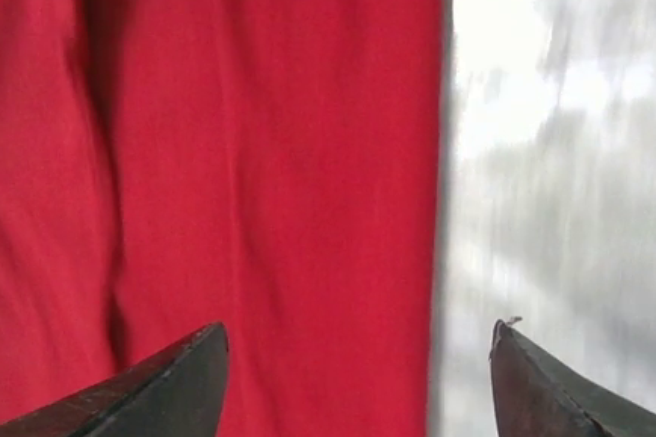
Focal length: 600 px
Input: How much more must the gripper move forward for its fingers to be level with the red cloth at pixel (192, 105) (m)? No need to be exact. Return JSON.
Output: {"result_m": 0.13}
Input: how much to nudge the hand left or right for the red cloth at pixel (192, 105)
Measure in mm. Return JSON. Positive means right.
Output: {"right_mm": -74}
